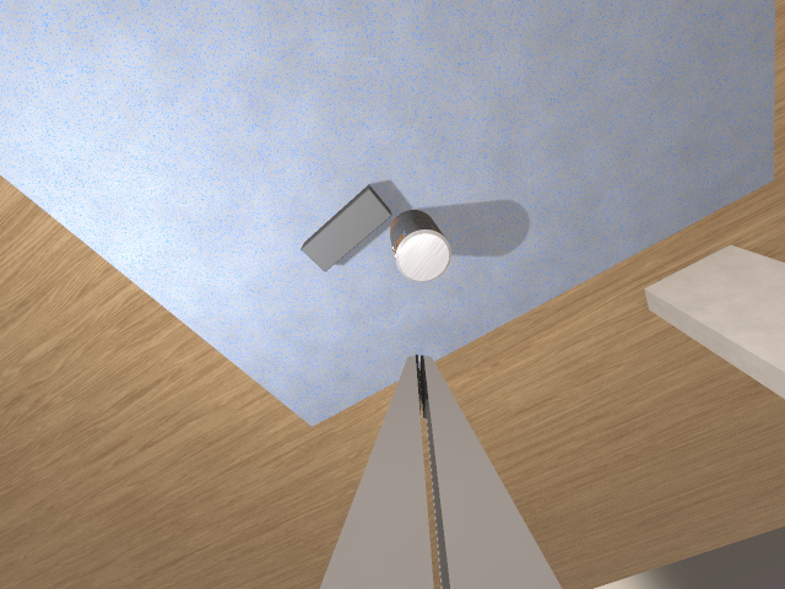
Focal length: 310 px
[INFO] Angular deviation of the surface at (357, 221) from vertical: 90 deg
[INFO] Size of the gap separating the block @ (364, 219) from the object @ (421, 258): 13 millimetres
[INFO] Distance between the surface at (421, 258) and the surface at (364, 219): 109 millimetres
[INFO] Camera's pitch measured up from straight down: 29 deg
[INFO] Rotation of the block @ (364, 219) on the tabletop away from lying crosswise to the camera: 39 deg
